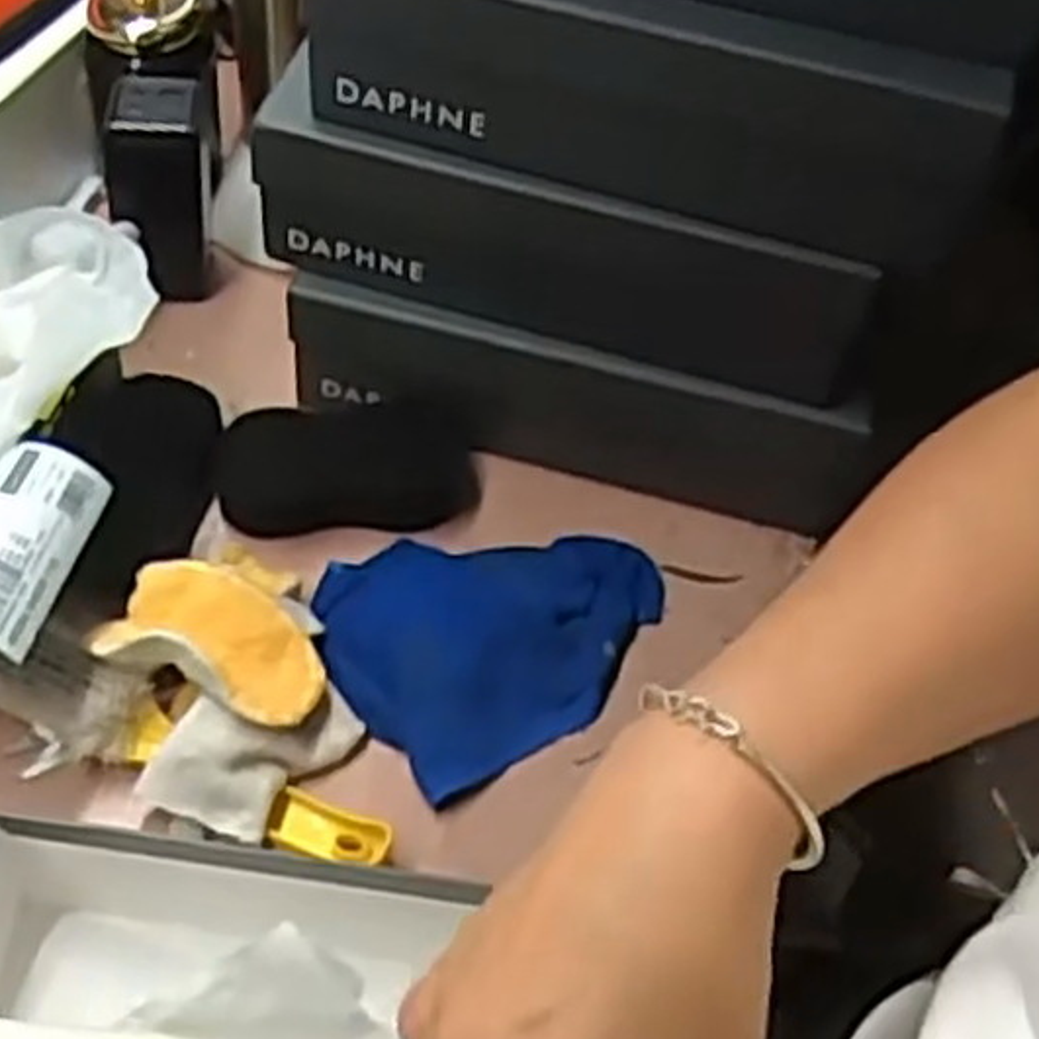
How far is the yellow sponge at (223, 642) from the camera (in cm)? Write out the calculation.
Endpoints: (127, 601), (328, 687)
True size ≈ 10.2 cm
Apparent size = √((328 − 127)² + (687 − 601)²) = 219 px
Focal length ≈ 1440 px
Distance from the camera = focal length × true size / apparent size = 1440 × 10.2 / 219 = 67.1 cm
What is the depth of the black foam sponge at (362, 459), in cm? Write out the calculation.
Endpoints: (212, 479), (477, 468)
True size ≈ 14.2 cm
Apparent size = √((477 − 212)² + (479 − 468)²) = 265 px
Distance from the camera = focal length × true size / apparent size = 1440 × 14.2 / 265 = 77.2 cm
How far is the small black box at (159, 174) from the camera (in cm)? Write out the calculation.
Endpoints: (164, 75), (164, 298)
True size ≈ 13.1 cm
Apparent size = 298 − 75 = 223 px
Distance from the camera = focal length × true size / apparent size = 1440 × 13.1 / 223 = 84.6 cm
